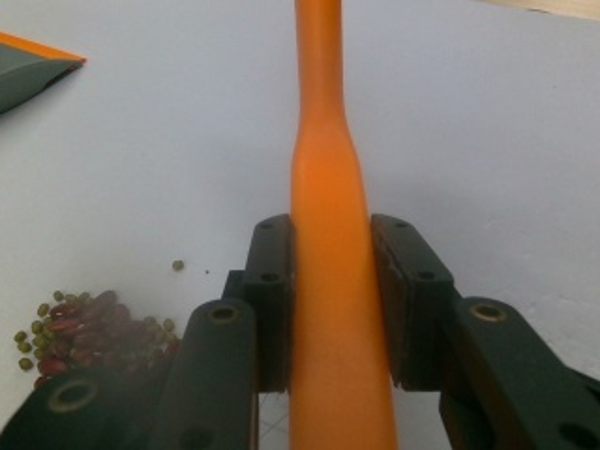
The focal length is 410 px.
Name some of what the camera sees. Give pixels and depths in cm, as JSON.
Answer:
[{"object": "beans", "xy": [89, 332], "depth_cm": 16.0}]

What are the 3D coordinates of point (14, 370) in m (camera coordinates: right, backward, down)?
(-0.115, -0.159, 0.058)

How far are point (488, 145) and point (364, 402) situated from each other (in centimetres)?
18.0

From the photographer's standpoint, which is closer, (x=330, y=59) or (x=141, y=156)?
(x=330, y=59)

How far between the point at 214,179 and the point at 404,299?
0.503ft

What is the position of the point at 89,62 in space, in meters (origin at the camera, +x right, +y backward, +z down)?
(-0.149, -0.283, -0.115)

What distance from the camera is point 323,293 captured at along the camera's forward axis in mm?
89

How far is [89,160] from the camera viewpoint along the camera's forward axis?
0.226 m

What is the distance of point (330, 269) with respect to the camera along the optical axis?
0.092 meters

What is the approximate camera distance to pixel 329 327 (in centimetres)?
8.4

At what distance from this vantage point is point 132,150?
229 millimetres

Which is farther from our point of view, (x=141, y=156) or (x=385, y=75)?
(x=385, y=75)

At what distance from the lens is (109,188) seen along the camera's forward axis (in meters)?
0.213

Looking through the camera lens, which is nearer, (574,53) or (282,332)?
(282,332)

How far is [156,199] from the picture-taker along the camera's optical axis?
0.206 meters

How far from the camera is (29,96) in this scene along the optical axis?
26.1 centimetres

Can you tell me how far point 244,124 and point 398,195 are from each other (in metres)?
0.098

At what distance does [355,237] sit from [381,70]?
19.3cm
